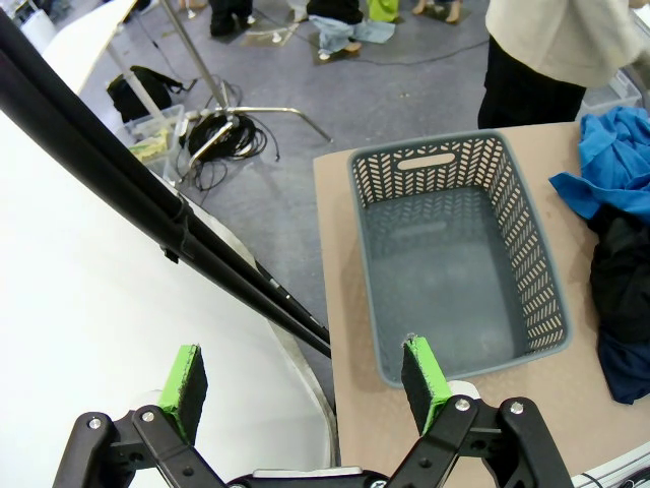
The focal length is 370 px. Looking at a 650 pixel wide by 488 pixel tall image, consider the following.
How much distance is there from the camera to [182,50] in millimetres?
2442

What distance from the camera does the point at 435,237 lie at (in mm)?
537

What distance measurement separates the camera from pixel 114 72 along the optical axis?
8.362ft

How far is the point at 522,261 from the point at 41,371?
0.599 metres

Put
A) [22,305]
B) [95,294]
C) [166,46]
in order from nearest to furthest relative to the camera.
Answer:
1. [22,305]
2. [95,294]
3. [166,46]

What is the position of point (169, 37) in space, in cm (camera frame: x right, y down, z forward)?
(-132.5, -179.1, 260.8)

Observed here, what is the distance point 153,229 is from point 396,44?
7.103 ft

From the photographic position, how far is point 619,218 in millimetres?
424

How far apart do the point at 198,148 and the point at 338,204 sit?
1.567m

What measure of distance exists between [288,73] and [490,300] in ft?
6.439

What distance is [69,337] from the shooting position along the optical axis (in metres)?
0.368

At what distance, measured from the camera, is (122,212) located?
0.267 meters

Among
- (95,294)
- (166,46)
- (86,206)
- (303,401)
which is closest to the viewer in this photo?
(95,294)

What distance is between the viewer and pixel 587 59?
0.515 metres

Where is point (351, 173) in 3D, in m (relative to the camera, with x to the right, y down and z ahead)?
(0.035, -0.094, 0.463)

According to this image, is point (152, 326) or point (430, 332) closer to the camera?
point (430, 332)

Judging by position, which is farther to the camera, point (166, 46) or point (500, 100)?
point (166, 46)

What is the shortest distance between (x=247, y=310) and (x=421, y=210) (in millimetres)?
828

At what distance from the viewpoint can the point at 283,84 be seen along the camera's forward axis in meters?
2.003

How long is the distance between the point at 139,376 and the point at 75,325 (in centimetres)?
12.7

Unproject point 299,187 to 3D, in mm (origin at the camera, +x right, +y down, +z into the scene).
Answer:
(-116, -273, 1680)

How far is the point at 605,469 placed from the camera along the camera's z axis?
34.0 cm

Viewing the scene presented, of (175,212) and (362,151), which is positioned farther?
(362,151)
